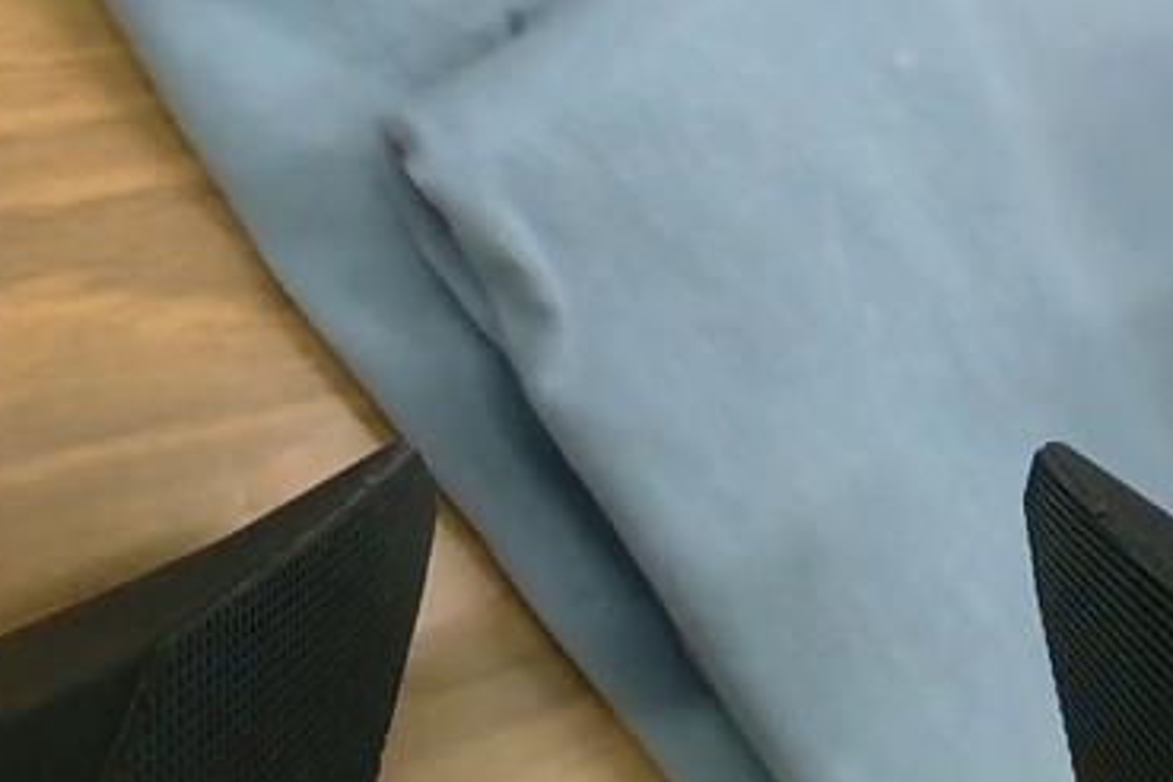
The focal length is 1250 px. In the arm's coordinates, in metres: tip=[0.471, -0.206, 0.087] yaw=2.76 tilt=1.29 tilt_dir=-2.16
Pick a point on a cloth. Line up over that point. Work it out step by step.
Cloth: at (770, 77)
Going straight down, the gripper lands at: (508, 546)
Offset right in the picture ≈ 0.023 m
Offset up in the picture ≈ 0.074 m
Picture right, in the arm's axes = (cos(yaw), sin(yaw)) = (cos(2.76), sin(2.76)) = (-0.928, 0.372)
Picture up, in the arm's axes = (-sin(yaw), cos(yaw)) = (-0.372, -0.928)
Move = offset right * picture right + offset up * picture up = 0.023 * (-0.928, 0.372) + 0.074 * (-0.372, -0.928) = (-0.049, -0.060) m
Goal = tip + move = (0.471, -0.206) + (-0.049, -0.060) = (0.422, -0.266) m
Length of the move = sqrt((-0.049)^2 + (-0.060)^2) = 0.077 m
Lined up before the move (within 0.02 m)? 0.077 >= 0.02, so no
